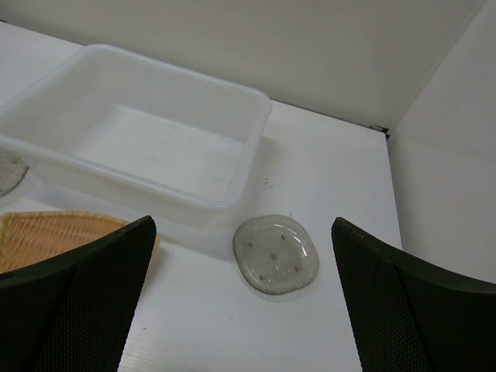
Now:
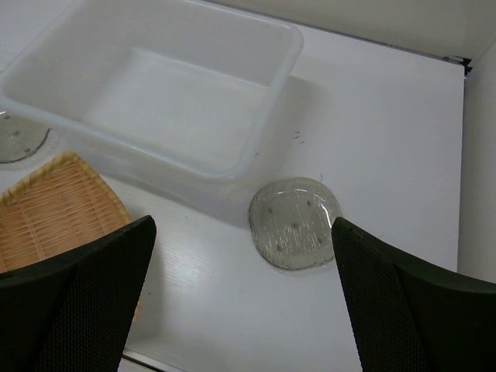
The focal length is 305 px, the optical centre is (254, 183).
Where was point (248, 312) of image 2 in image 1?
[240, 339]
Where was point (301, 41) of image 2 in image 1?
[270, 104]
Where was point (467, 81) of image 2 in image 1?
[388, 145]
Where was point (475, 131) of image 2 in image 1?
[401, 179]
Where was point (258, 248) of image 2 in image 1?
[243, 278]
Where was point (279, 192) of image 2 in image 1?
[257, 228]
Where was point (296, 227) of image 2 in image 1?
[274, 258]
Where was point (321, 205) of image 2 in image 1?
[294, 238]
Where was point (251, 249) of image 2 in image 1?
[237, 279]
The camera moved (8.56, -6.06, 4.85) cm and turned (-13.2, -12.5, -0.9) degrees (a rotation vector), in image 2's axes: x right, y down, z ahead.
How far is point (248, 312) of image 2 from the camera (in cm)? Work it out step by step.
Same point in image 1: (240, 339)
Lens distortion: small
Without the rotation = (240, 339) rotated by (13.2, 12.5, 0.9) degrees = (304, 260)
Disparity in x = 304 - 248 = 56 px
Pixels from centre = 304 - 254 = 50 px
Depth = (focal length * move right - pixels from centre * move ahead) / disparity = (305 * 8.56 - 50 * 4.85) / 56 = (2610.8 - 242.5) / 56 = 2368.3 / 56 = 42.3 cm
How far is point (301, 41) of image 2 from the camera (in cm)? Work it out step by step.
Same point in image 1: (270, 104)
Lens distortion: small
Without the rotation = (270, 104) rotated by (13.2, 12.5, 0.9) degrees = (346, 18)
Disparity in x = 346 - 301 = 45 px
Pixels from centre = 346 - 254 = 92 px
Depth = (focal length * move right - pixels from centre * move ahead) / disparity = (305 * 8.56 - 92 * 4.85) / 45 = (2610.8 - 446.2) / 45 = 2164.6 / 45 = 48.1 cm
